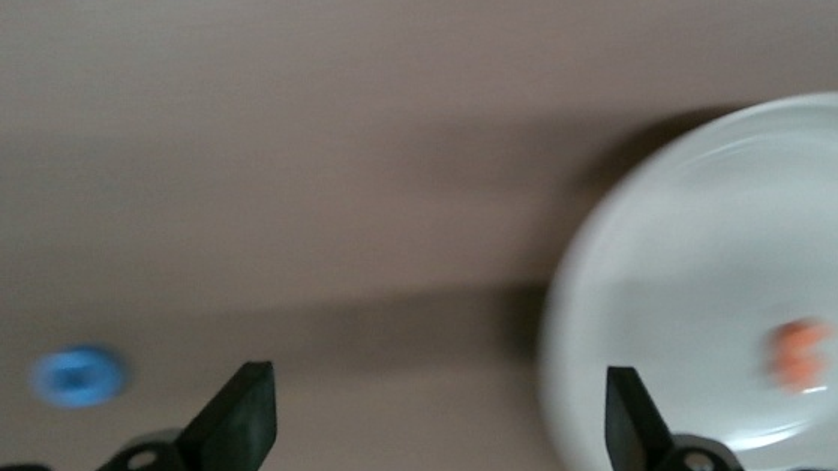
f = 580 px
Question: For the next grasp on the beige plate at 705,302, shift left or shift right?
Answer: Right.

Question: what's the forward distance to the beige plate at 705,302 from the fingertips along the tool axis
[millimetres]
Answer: Roughly 80mm.

